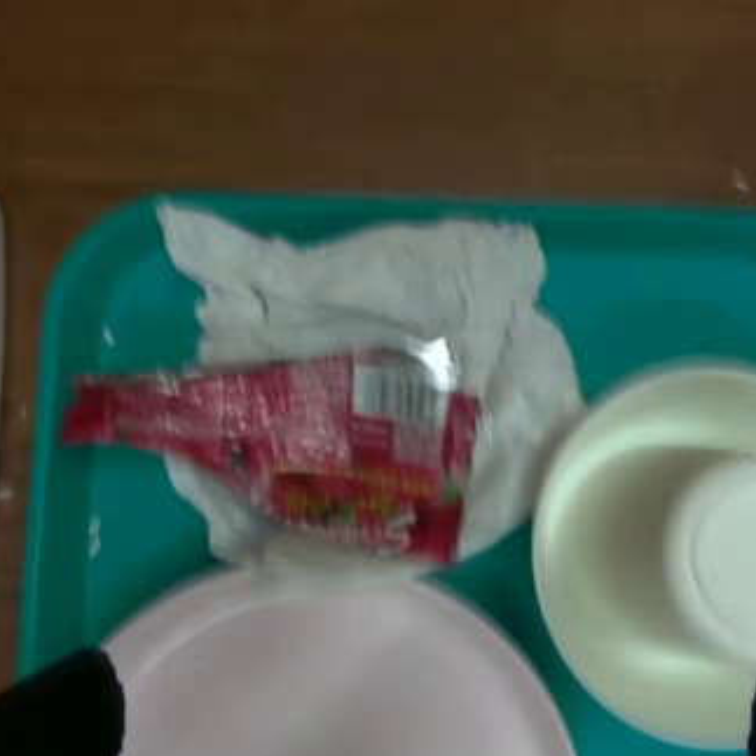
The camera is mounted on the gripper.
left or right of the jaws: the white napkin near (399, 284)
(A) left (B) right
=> (A) left
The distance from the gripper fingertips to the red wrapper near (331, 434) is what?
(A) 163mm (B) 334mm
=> (A) 163mm
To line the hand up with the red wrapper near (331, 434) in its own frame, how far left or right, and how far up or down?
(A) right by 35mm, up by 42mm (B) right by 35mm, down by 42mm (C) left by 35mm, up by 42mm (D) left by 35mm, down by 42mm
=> (D) left by 35mm, down by 42mm
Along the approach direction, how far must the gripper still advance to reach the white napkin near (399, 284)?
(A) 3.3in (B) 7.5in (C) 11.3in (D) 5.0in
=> (B) 7.5in
